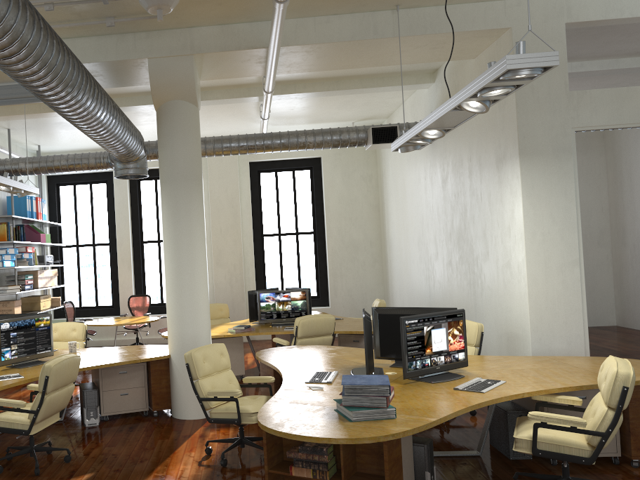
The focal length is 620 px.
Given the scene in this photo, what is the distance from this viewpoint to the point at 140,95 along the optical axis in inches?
369

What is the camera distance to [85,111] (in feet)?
19.2

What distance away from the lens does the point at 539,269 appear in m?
7.22

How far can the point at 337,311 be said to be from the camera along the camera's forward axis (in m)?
13.9

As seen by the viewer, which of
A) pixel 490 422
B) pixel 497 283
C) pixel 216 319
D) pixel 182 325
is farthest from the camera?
pixel 216 319

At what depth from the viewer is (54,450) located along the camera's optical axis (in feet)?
17.8

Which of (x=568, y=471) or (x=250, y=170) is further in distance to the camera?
(x=250, y=170)

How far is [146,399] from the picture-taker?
715 centimetres

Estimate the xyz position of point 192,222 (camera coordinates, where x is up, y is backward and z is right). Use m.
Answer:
(0.21, -7.10, -1.46)

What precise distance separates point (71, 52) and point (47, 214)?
9185 millimetres

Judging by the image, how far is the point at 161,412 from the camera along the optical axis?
7317 mm

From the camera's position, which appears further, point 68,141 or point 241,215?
point 241,215

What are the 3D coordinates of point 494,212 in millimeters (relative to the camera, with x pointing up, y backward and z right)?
(322, -7950, 1997)

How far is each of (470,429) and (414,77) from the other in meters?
5.39

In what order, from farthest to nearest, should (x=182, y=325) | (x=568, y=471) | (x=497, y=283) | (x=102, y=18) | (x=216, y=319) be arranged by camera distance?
(x=216, y=319), (x=497, y=283), (x=182, y=325), (x=102, y=18), (x=568, y=471)

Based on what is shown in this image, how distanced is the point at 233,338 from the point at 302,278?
497 inches

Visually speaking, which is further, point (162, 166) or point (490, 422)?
point (162, 166)

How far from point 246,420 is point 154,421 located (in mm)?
2061

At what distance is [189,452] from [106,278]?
14.4m

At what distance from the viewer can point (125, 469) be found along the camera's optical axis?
5.32m

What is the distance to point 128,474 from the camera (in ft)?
17.0

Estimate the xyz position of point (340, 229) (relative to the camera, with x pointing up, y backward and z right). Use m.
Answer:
(0.22, -13.98, 0.42)

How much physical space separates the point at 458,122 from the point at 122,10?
11.3 feet
